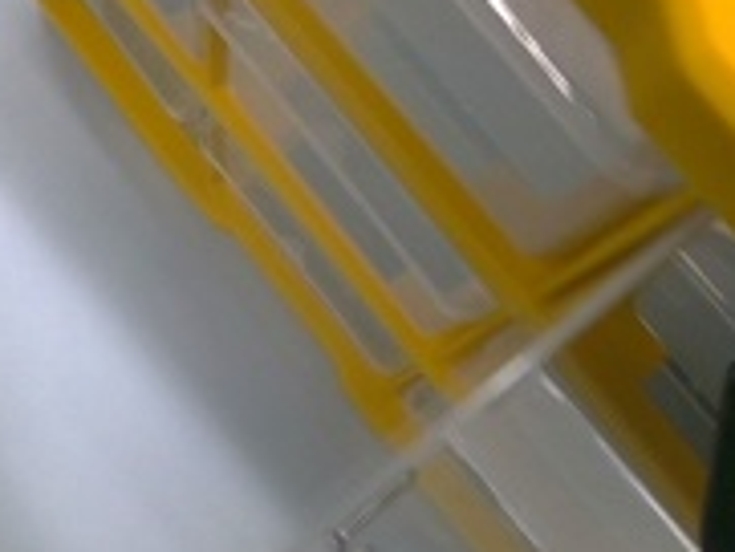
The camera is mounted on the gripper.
Estimate the camera's range to the point at (416, 34). Answer in cm. Answer: About 18.1 centimetres.
Estimate the camera's range to the point at (34, 330). Answer in cm. Answer: About 39.3 centimetres.
Estimate the camera's range to the point at (651, 221). Answer in cm. Answer: About 16.5 centimetres.
Estimate the camera's range to the point at (2, 269). Answer in cm. Answer: About 39.7 centimetres.
Estimate the camera's range to the point at (322, 521). Answer in cm. Answer: About 39.5 centimetres.
Estimate the camera's range to the point at (192, 176). Answer in cm. Answer: About 39.7 centimetres.
Judging from the image, how far is the point at (651, 221) from the point at (2, 269)? Answer in cm. Answer: About 32.0 centimetres.
In this picture, how far from the camera is the point at (209, 436)? Answer in cm. Answer: About 39.5 centimetres.
